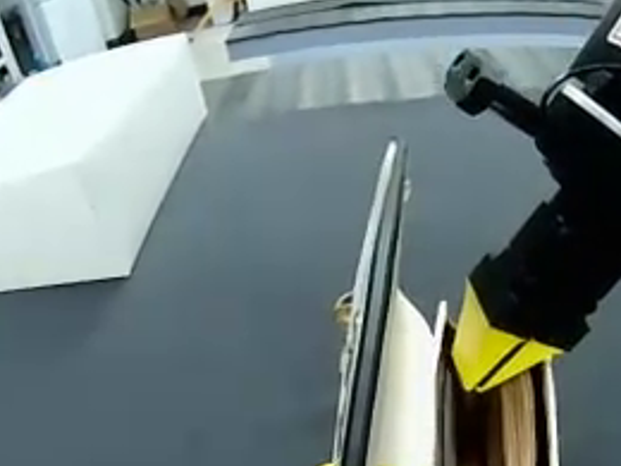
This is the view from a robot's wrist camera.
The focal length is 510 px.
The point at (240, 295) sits 0.463 m from the camera.
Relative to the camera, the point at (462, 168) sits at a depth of 0.566 m.
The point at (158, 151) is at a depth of 0.611 m.
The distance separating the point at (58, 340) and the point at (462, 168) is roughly 0.478 m.
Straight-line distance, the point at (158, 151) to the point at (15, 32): 3.731 m.
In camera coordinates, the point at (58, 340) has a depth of 0.457 m.
